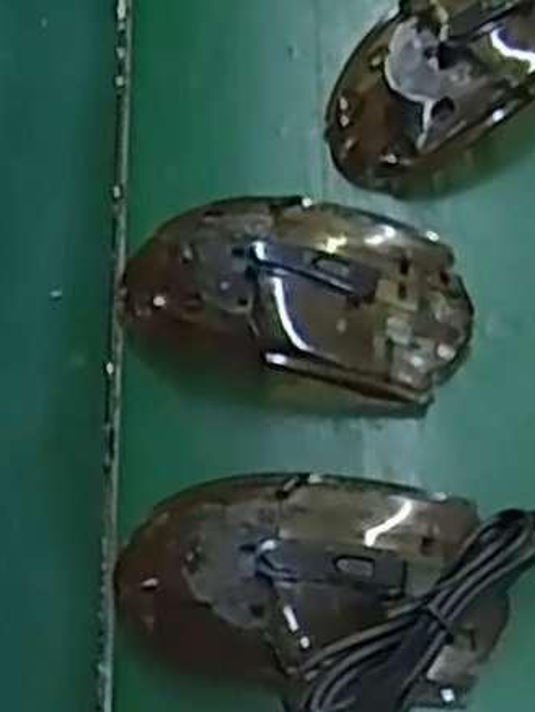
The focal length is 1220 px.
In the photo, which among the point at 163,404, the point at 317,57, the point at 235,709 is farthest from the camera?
the point at 317,57

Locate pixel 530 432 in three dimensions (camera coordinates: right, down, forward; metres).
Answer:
(0.082, 0.024, 0.377)

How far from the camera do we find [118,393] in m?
0.393

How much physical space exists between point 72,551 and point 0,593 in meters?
0.025

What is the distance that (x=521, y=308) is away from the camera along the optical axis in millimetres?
398

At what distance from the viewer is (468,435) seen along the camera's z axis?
14.85 inches

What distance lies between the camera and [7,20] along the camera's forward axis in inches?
18.04

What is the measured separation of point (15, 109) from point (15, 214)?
0.148ft

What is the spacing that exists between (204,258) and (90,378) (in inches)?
2.14

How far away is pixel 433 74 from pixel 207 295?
110 mm

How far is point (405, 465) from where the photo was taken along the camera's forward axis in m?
0.374

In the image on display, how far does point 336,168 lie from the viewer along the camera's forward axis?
16.68 inches

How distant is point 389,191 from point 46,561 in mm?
168

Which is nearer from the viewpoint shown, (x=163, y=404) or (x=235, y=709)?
(x=235, y=709)

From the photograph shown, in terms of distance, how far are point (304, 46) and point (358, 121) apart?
0.147 ft

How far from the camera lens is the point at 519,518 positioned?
1.122 feet

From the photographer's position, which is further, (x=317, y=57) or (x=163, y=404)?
(x=317, y=57)

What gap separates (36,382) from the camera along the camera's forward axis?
0.390m

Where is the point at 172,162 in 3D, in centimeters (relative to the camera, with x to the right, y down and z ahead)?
(-3.3, -6.8, 42.9)

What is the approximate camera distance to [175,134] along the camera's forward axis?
1.424 ft

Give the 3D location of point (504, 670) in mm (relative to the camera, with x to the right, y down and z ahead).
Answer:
(66, 88, 337)

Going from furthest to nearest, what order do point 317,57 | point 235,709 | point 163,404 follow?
1. point 317,57
2. point 163,404
3. point 235,709
